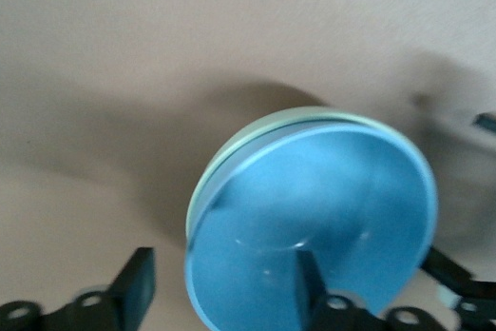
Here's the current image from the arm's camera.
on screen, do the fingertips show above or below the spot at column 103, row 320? The fingertips appear above the spot at column 103, row 320 in the shot.
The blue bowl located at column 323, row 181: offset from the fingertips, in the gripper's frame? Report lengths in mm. It's 58 mm to the right, 31 mm up and 68 mm forward in the gripper's frame.
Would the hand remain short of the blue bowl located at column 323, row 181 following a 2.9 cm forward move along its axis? Yes.
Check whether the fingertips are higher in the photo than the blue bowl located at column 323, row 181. No.
